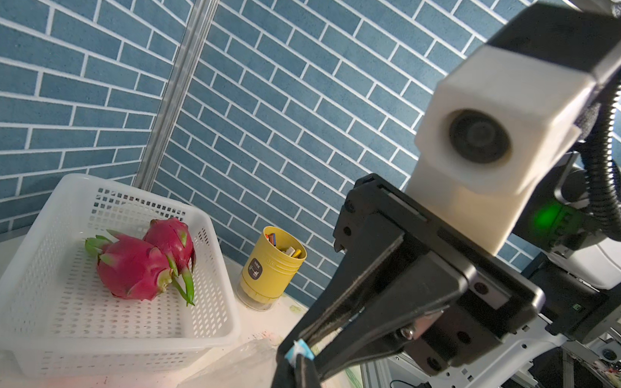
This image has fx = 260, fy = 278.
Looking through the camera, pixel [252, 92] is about 64 cm away.
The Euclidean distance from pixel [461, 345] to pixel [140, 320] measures 45 cm.
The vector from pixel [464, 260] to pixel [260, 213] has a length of 61 cm.
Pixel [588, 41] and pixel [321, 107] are 58 cm apart.
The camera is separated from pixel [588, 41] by 8 cm.
